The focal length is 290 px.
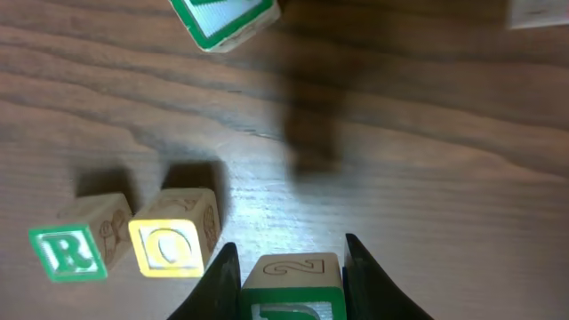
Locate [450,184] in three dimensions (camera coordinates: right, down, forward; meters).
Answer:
(0.082, 0.013, 0.139)

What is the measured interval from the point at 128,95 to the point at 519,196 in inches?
7.64

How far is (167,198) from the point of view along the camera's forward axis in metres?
0.14

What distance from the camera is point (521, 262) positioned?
0.498 feet

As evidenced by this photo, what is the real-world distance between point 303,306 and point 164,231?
0.07m

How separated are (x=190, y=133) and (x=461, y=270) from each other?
0.16m

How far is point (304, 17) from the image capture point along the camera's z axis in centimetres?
11.8

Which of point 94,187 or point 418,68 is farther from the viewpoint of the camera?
point 94,187

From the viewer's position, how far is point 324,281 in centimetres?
7.9

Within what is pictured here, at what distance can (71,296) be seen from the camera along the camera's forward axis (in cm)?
18.0

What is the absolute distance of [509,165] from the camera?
134 mm

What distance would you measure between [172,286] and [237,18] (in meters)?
0.15

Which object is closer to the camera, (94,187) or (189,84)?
(189,84)

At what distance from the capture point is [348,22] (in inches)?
4.65

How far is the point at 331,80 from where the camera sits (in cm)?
12.6

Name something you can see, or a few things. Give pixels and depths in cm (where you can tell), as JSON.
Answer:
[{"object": "green-framed cube", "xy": [292, 289], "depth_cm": 7.6}, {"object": "pale cube", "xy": [538, 11]}]

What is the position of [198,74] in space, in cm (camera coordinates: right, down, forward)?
(-3.7, -3.8, 12.9)
